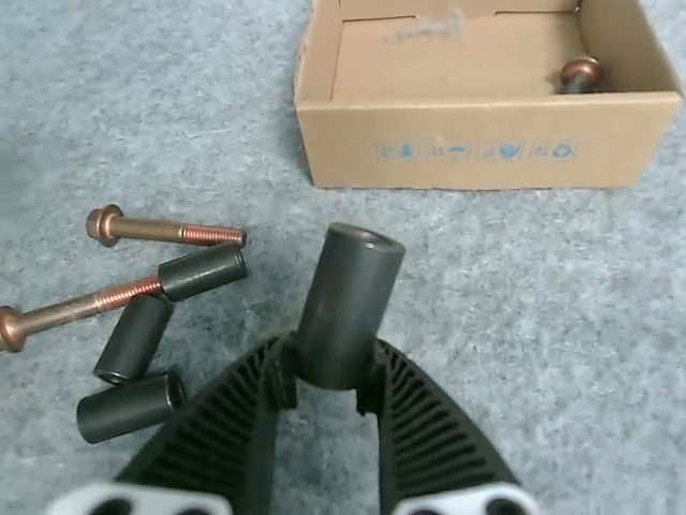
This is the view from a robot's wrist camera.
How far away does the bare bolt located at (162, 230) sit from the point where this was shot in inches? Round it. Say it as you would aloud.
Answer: Nine inches.
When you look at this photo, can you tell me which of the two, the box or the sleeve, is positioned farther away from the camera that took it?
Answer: The box.
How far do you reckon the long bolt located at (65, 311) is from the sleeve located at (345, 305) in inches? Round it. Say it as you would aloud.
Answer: Six inches.
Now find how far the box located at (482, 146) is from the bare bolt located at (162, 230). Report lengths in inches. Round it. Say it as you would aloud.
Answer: Six inches.
